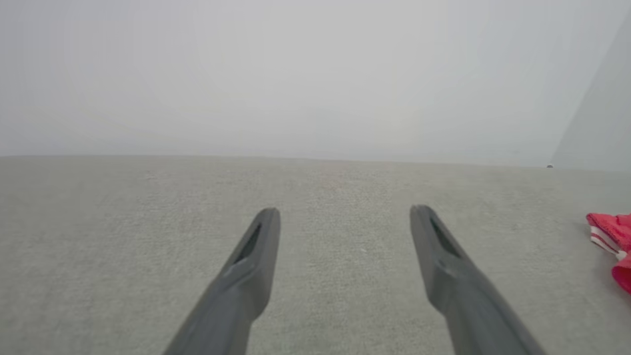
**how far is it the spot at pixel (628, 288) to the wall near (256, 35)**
49.3 centimeters

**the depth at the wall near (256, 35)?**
46.0 centimeters

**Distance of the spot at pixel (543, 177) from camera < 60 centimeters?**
yes

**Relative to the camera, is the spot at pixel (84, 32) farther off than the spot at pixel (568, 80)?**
no

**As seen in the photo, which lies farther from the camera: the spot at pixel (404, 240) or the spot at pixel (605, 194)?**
the spot at pixel (605, 194)

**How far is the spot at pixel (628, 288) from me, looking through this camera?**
23.6 centimeters

